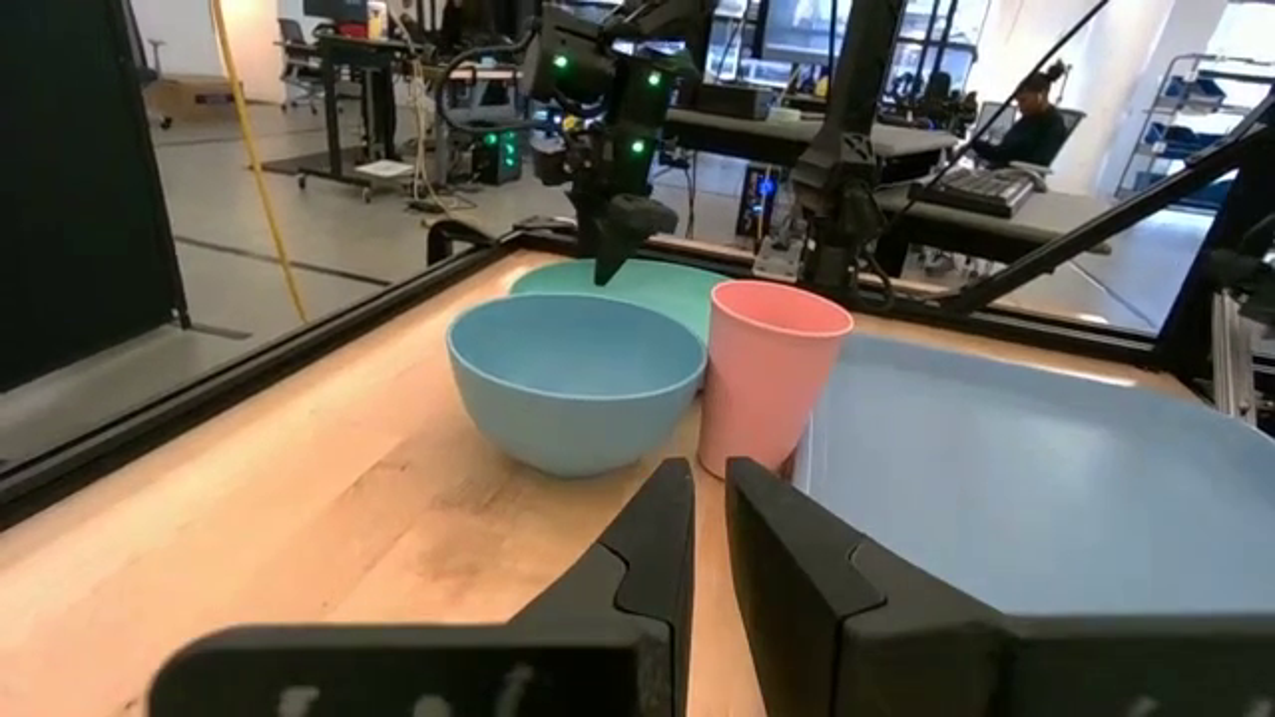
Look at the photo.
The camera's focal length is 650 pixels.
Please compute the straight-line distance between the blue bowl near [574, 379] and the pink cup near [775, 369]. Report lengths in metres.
0.15 meters

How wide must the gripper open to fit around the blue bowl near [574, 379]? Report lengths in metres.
0.13 meters

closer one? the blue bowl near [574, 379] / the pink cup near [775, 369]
the pink cup

